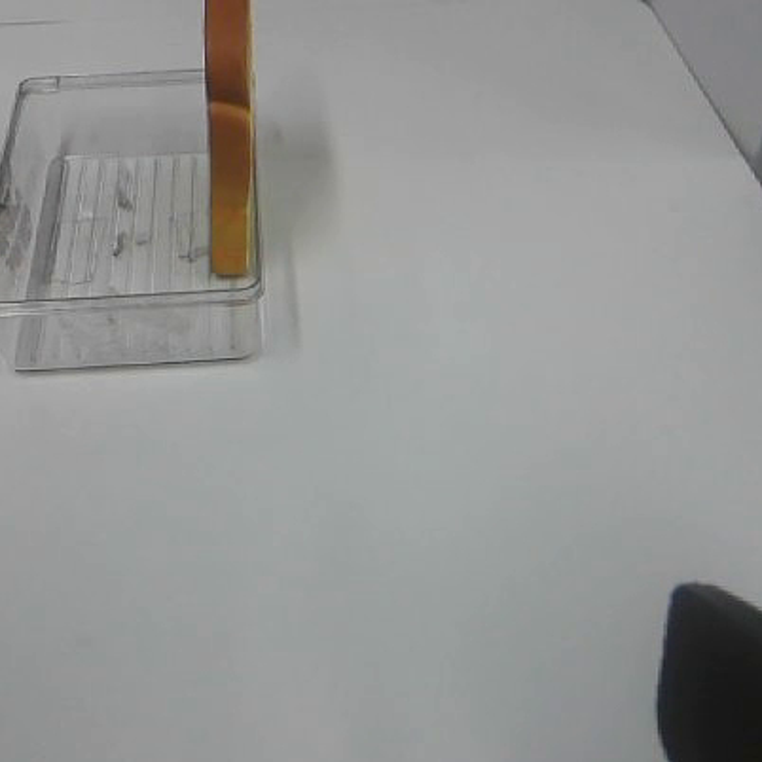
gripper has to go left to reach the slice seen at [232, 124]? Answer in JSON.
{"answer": true}

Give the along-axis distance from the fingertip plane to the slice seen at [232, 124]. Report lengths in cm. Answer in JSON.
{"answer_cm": 34.3}

